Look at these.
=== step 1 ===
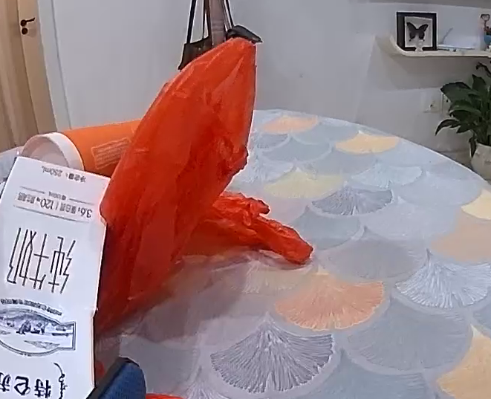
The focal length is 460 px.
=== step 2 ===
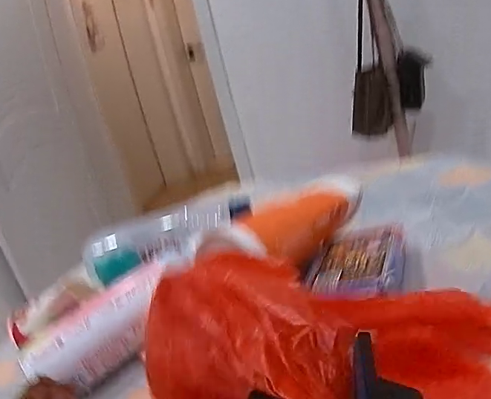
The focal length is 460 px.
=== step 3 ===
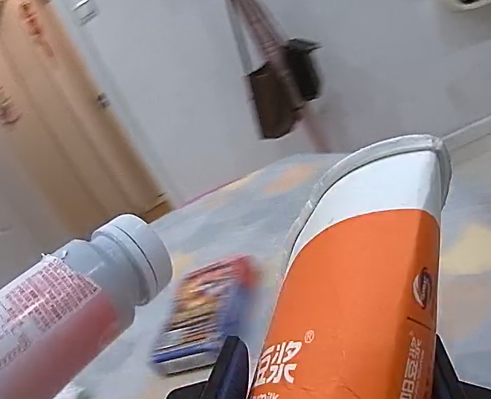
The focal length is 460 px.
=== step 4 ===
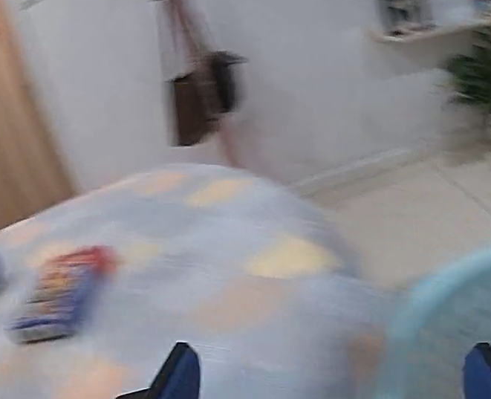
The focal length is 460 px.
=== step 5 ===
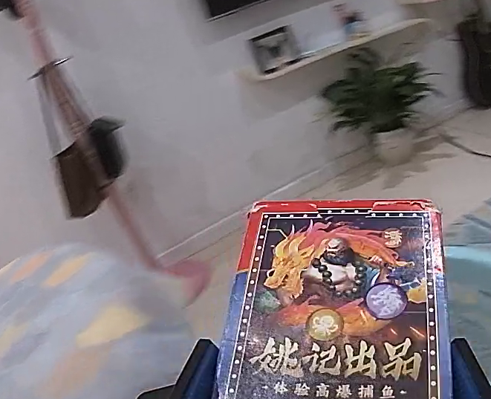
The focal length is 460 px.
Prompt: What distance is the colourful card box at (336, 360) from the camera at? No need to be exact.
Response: 0.1 m.

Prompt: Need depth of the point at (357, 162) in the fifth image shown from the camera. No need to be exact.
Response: 2.2 m.

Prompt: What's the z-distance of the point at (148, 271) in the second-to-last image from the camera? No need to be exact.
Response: 0.3 m.

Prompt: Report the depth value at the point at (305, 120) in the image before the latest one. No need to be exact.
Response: 1.9 m.

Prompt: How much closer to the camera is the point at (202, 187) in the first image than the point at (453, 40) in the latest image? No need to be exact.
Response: 2.0 m.

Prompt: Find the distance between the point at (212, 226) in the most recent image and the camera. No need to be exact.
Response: 2.1 m.

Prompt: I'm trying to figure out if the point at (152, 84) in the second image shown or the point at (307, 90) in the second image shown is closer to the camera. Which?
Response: The point at (307, 90) in the second image shown.

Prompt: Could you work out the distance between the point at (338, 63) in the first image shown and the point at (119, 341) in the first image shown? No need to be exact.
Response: 1.8 m.

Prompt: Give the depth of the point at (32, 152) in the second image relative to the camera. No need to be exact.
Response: 1.8 m.

